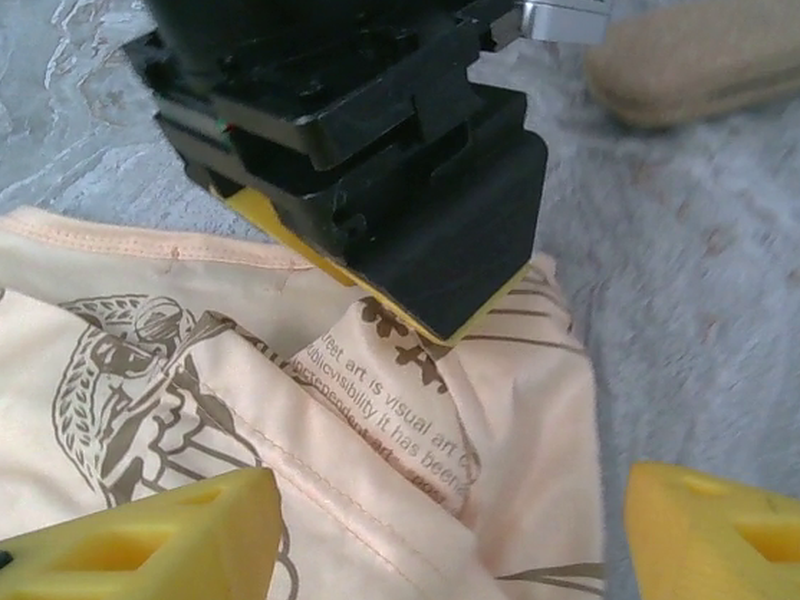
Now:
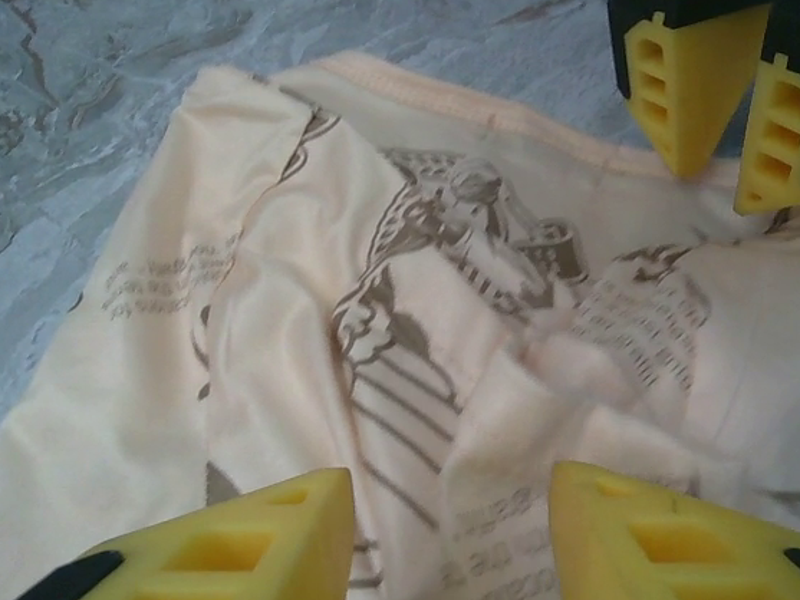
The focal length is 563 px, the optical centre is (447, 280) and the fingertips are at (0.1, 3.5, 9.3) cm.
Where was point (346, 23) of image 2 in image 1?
[19, 152]
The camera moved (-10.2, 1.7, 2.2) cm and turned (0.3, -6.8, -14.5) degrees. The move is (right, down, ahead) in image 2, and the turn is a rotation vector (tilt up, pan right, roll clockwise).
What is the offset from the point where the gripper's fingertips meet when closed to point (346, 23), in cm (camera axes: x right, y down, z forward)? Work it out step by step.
Match in image 1: (19, 152)
Lens distortion: small
With the camera's turn undone = (19, 152) rotated by (-0.3, 6.8, 14.5) degrees = (157, 77)
Shift in x = 157 - 346 = -189 px
Pixels from centre = 157 - 447 = -290 px
Depth = (focal length * move right - pixels from centre * move ahead) / shift = (563 * (-10.2) - (-290) * 2.2) / (-189) = (-5742.6 - (-638)) / (-189) = -5104.6 / (-189) = 27.0 cm
Right of the camera = (x - centre x) * depth / focal length = (346 - 447) * 27.0 / 563 = -4.8 cm
Down from the camera = (y - centre y) * depth / focal length = (23 - 280) * 27.0 / 563 = -12.3 cm
From the fingertips = (right, down, depth) - fingertips = (-4.8, -12.3, 27.0) - (0.1, 3.5, 9.3) = (-4.9, -15.8, 17.7) cm
Would the fingertips close on that exact spot? no
